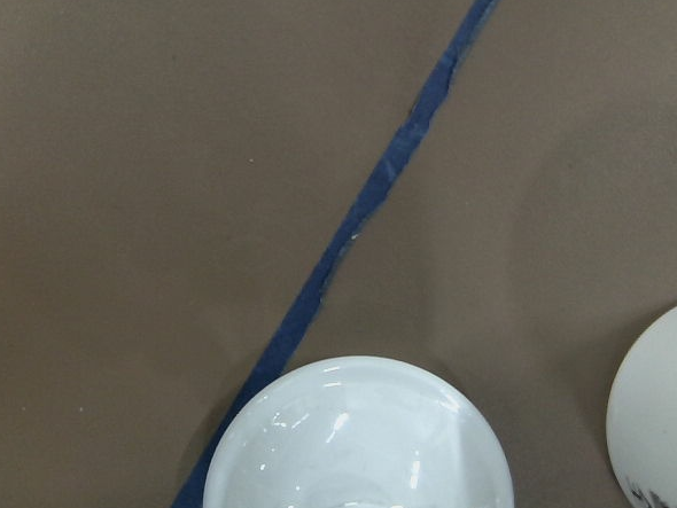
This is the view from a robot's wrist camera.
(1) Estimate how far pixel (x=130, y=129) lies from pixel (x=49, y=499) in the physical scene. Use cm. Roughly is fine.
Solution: Around 14 cm
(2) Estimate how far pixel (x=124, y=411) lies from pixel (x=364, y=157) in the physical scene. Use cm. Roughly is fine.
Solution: Around 13 cm
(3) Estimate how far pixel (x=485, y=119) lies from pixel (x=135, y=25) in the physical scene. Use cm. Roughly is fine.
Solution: Around 13 cm
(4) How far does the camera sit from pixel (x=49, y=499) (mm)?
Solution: Around 196 mm
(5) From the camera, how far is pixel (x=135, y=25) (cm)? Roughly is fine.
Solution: Around 19 cm
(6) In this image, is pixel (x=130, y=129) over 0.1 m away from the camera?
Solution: Yes
